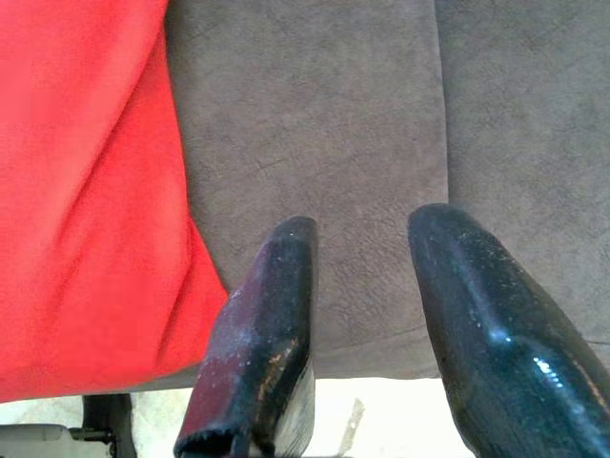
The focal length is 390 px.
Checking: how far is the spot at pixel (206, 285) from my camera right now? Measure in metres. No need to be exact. Approximately 0.21 metres.
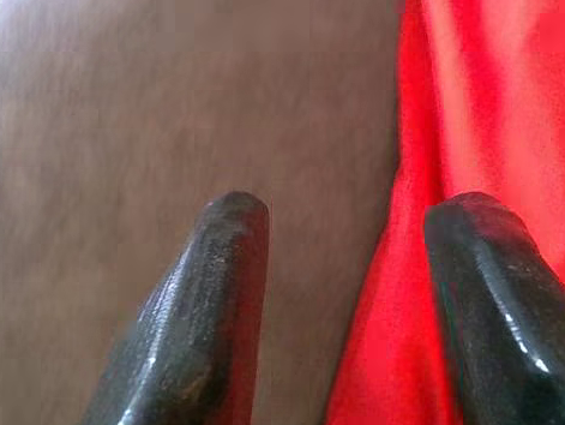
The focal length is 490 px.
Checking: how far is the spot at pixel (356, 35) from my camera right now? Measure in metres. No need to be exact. Approximately 0.21 metres.
